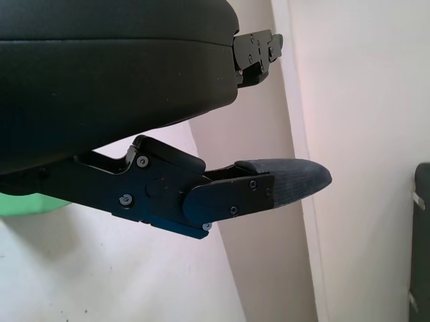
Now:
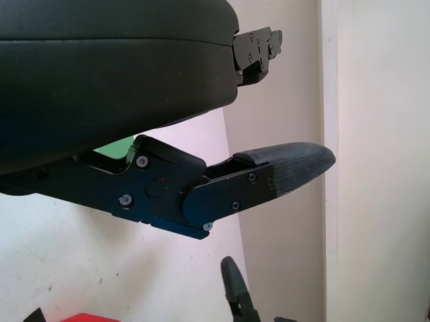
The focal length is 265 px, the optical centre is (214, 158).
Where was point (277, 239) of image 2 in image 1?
[261, 238]
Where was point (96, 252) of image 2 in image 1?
[56, 293]
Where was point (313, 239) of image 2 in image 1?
[295, 233]
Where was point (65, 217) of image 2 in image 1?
[14, 266]
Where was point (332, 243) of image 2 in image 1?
[313, 235]
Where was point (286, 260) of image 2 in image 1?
[272, 257]
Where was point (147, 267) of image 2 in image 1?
[120, 294]
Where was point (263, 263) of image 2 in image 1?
[251, 263]
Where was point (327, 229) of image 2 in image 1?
[306, 222]
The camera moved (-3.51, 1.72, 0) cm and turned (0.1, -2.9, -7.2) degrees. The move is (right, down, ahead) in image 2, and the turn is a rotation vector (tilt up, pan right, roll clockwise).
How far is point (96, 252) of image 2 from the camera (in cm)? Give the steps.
In image 1: (56, 293)
Lens distortion: small
With the camera's turn undone = (56, 293) rotated by (-0.1, 2.9, 7.2) degrees = (58, 270)
Disparity in x = 58 − 96 = -38 px
Pixels from centre = 58 − 214 = -156 px
Depth = (focal length × move right − pixels from centre × move ahead) / disparity = (265 × (-3.51) − (-156) × 0) / (-38) = (-930.15 − 0) / (-38) = -930.15 / (-38) = 24.5 cm
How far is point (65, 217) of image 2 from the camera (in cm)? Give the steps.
In image 1: (14, 266)
Lens distortion: small
With the camera's turn undone = (14, 266) rotated by (-0.1, 2.9, 7.2) degrees = (23, 238)
Disparity in x = 23 − 65 = -42 px
Pixels from centre = 23 − 214 = -191 px
Depth = (focal length × move right − pixels from centre × move ahead) / disparity = (265 × (-3.51) − (-191) × 0) / (-42) = (-930.15 − 0) / (-42) = -930.15 / (-42) = 22.1 cm
